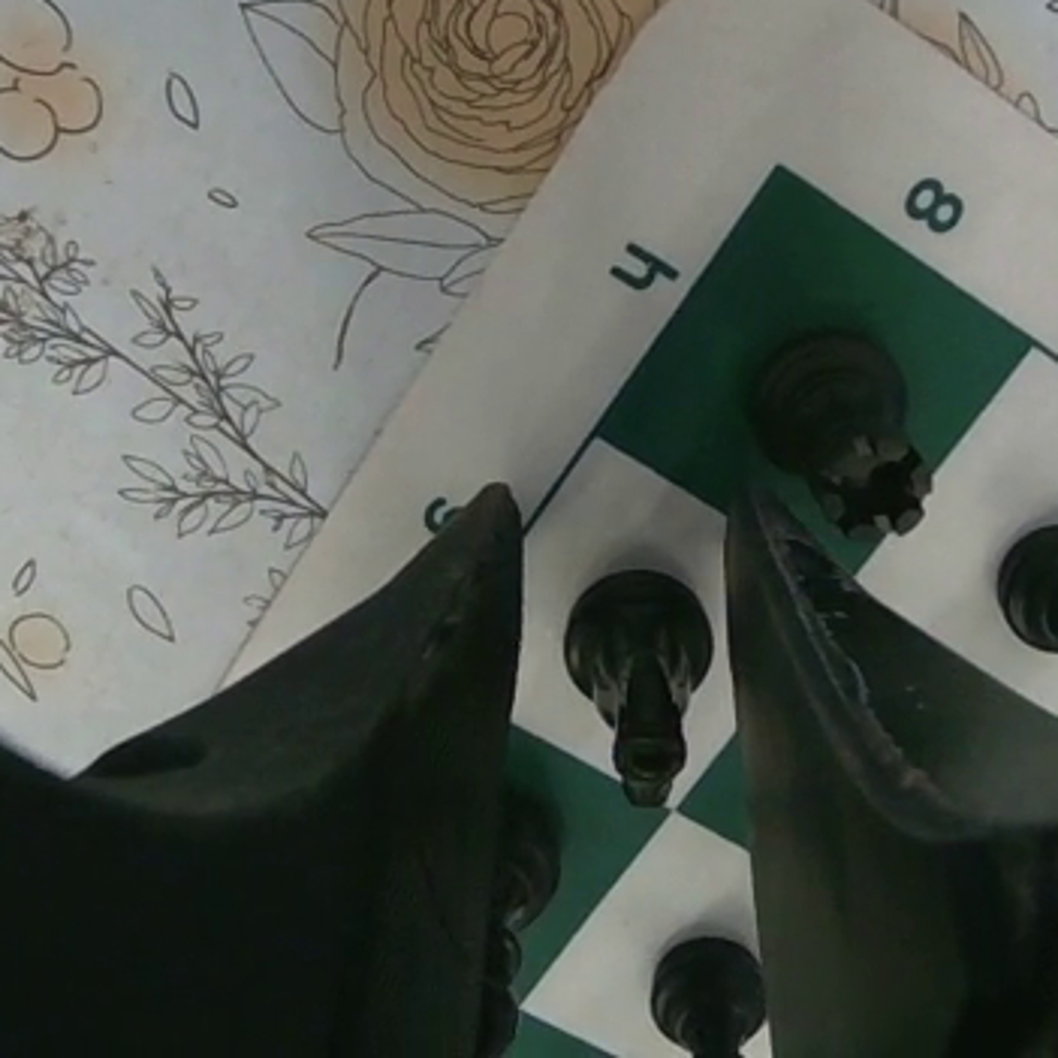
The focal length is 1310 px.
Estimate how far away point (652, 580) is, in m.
0.16
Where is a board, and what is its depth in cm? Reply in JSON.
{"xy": [739, 64], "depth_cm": 13.9}
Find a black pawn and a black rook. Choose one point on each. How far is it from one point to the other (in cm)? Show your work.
Black pawn: at (640, 661), depth ≈ 15.1 cm
Black rook: at (839, 429), depth ≈ 14.5 cm
Difference in the image plane ≈ 3.5 cm
Depth difference = 15.1 - 14.5 = 0.6 cm
Total distance = sqrt(difference in the image plane^2 + depth difference^2) = sqrt(3.5^2 + 0.6^2) = 3.6 cm
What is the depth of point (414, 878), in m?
0.07
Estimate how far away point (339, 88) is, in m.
0.14
